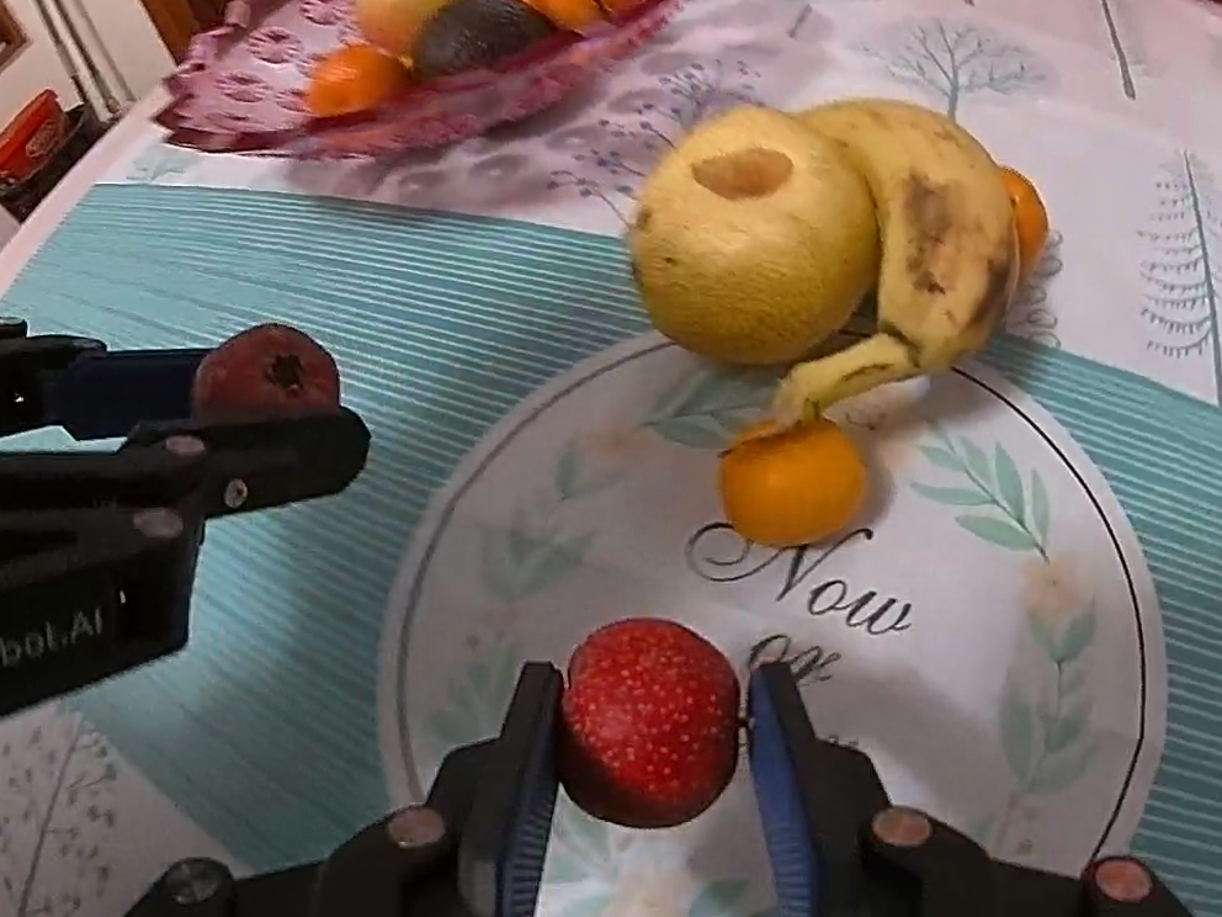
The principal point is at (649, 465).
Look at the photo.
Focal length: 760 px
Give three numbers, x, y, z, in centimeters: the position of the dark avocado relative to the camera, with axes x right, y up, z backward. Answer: -7.0, 17.8, -25.1
